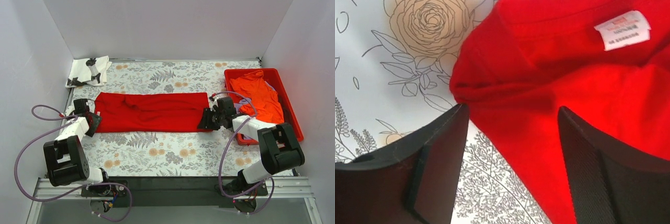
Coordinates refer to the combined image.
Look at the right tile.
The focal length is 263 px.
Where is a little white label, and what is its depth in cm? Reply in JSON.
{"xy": [624, 29], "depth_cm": 15.0}
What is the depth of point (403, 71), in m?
0.145
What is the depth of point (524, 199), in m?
0.209
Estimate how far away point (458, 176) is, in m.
0.129
